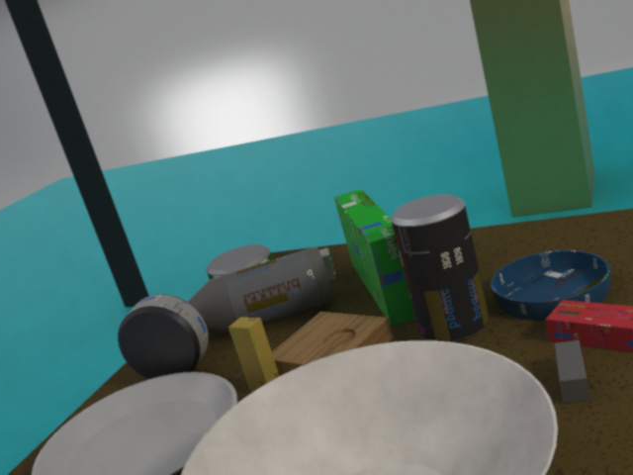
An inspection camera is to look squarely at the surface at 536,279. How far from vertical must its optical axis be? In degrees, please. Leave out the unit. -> 0
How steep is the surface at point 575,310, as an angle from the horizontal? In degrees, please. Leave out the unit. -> 0
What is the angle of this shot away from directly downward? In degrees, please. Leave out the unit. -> 72
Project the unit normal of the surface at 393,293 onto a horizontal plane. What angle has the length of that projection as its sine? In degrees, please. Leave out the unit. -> 90
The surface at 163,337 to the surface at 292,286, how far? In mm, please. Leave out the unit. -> 145
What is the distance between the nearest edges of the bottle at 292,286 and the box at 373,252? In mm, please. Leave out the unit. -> 40
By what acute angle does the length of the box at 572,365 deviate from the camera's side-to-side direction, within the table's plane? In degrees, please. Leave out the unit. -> 77
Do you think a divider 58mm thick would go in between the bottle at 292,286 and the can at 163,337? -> No
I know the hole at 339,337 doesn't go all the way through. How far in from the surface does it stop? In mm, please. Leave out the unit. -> 4
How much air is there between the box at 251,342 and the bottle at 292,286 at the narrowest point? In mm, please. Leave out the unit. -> 103
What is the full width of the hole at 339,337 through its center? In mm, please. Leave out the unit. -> 31
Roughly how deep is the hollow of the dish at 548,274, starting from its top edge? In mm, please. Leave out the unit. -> 18
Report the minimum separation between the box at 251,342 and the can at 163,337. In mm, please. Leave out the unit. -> 66
